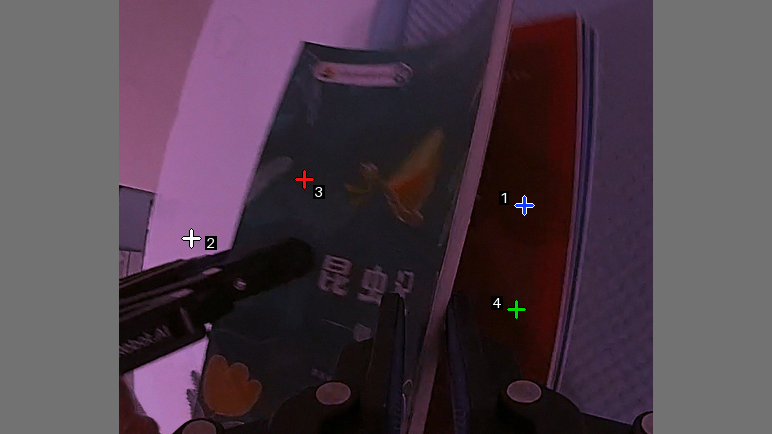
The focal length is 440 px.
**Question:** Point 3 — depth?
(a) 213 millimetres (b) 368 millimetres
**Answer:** a

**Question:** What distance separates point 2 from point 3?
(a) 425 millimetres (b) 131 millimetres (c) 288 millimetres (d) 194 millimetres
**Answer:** c

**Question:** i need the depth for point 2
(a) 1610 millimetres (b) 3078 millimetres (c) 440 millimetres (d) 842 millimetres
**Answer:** c

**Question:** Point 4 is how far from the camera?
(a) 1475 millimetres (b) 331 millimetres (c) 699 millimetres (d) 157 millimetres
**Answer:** d

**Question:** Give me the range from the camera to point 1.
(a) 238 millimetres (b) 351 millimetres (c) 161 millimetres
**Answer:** c

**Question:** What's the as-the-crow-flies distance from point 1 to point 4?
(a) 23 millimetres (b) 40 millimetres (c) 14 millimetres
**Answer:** b

